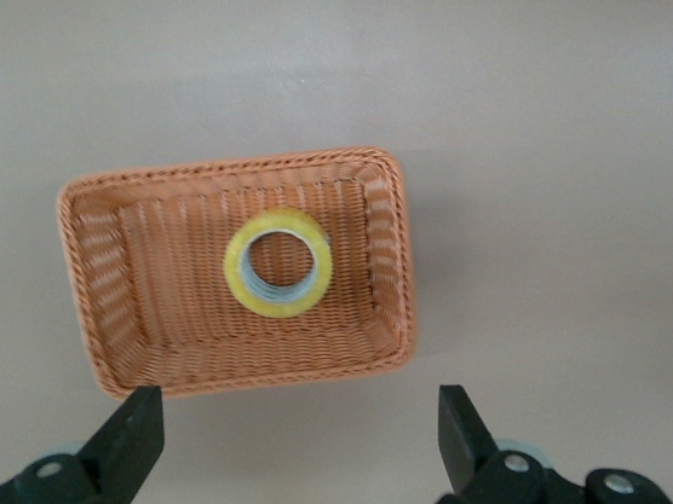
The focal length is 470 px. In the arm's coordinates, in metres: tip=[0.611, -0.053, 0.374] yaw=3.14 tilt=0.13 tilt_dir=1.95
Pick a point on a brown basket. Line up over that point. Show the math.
Brown basket: pixel (147, 232)
Going straight down, the gripper lands at: (306, 206)
Error right in the image: about -0.180 m
Error up in the image: about -0.023 m
Image right, in the arm's axes = (cos(yaw), sin(yaw)) = (cos(3.14), sin(3.14)) = (-1.000, 0.002)
Image up, in the arm's axes = (-sin(yaw), cos(yaw)) = (-0.002, -1.000)
Move = error right * image right + error up * image up = -0.180 * (-1.000, 0.002) + (-0.023) * (-0.002, -1.000) = (0.180, 0.023) m
Target = tip + move = (0.611, -0.053) + (0.180, 0.023) = (0.791, -0.030) m
Distance to move = sqrt(0.180^2 + 0.023^2) = 0.181 m
Lined up already (within 0.02 m)? 0.181 >= 0.02, so no
